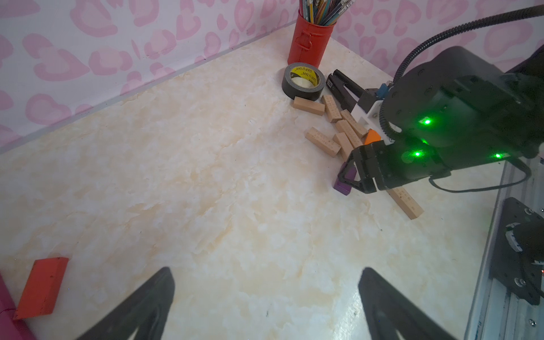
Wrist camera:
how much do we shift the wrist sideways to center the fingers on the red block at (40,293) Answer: left: 28 cm
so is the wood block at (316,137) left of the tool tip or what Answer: no
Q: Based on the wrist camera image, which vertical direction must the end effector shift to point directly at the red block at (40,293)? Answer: down
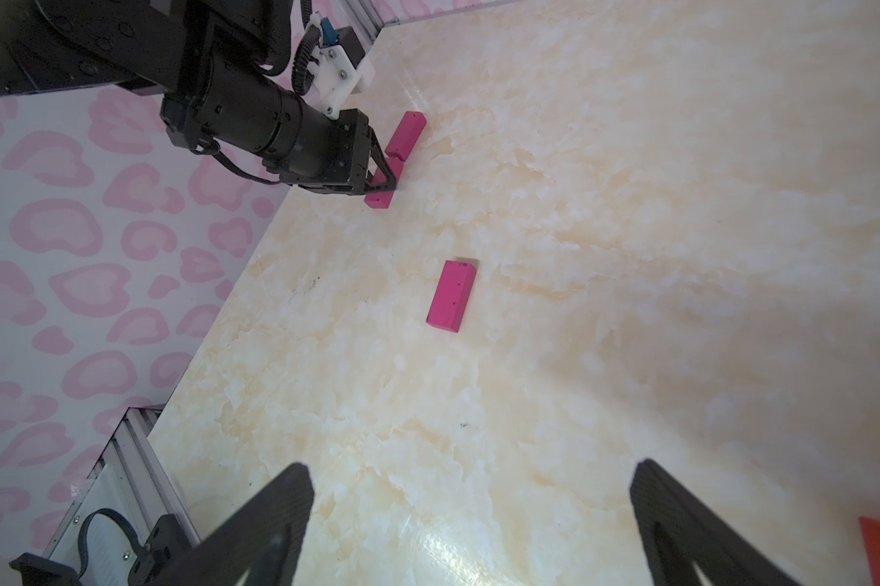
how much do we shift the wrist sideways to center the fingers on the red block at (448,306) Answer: left: 2 cm
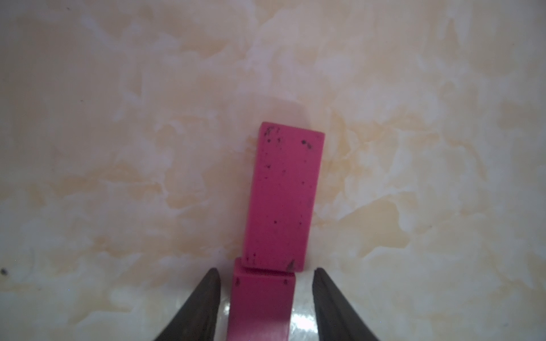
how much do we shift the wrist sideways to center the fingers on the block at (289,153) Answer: right: 1 cm
